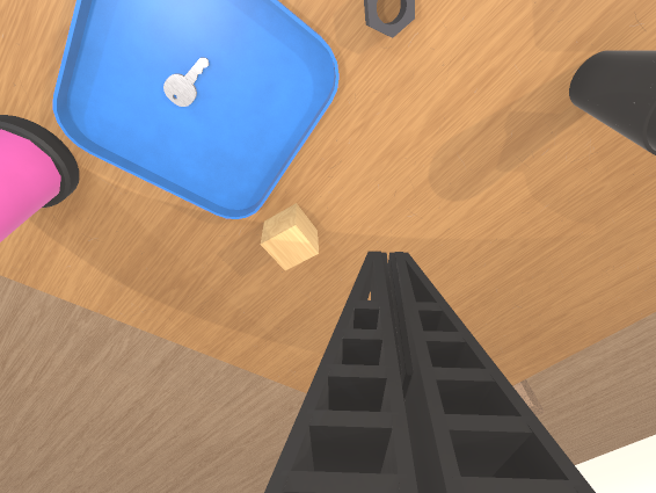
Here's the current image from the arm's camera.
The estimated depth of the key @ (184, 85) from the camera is 301 millimeters.
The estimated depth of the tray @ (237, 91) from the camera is 310 millimeters.
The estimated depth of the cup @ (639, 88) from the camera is 247 millimeters.
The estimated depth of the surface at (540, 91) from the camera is 327 millimeters.
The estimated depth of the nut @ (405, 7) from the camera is 266 millimeters.
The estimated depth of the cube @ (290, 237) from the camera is 362 millimeters.
